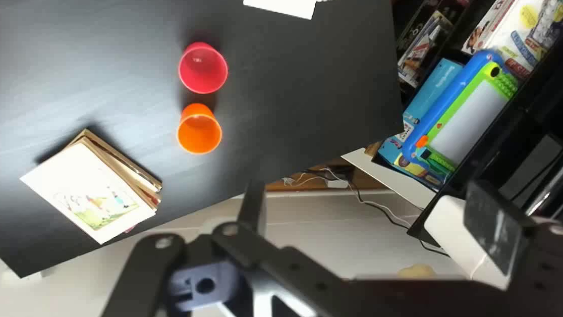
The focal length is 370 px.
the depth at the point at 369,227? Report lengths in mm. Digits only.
1379
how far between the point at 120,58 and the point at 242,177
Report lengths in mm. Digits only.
336
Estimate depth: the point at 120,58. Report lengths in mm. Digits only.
645
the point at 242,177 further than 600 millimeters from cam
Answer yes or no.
yes
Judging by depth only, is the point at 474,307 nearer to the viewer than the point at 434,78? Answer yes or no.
yes
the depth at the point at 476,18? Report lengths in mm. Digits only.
944
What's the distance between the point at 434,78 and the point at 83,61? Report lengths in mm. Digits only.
797
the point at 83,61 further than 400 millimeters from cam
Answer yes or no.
yes
